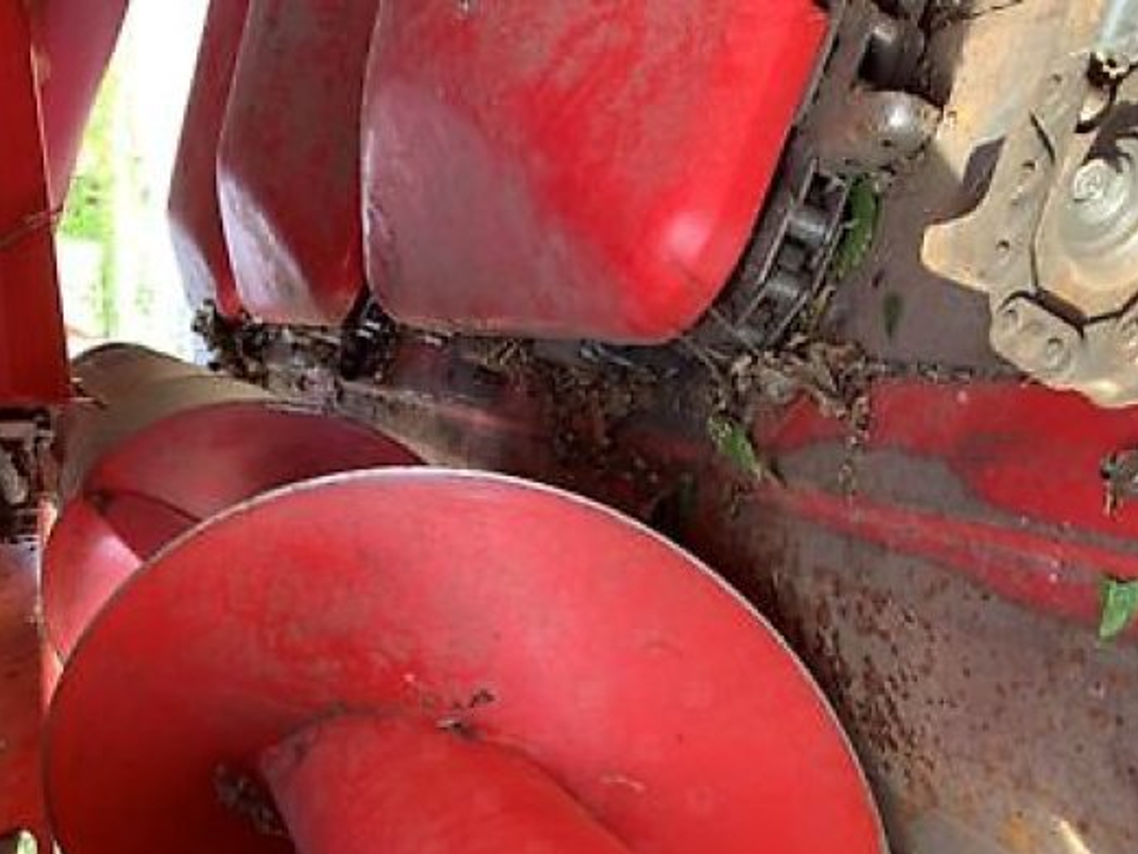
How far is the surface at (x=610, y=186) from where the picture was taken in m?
1.32 metres or so.
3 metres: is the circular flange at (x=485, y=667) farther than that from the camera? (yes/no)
No.
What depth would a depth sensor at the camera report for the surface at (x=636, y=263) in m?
1.32 metres, roughly.
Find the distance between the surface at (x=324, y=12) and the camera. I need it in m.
Roughly 2.11 metres from the viewpoint.
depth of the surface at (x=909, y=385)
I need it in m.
About 1.33 metres from the camera.
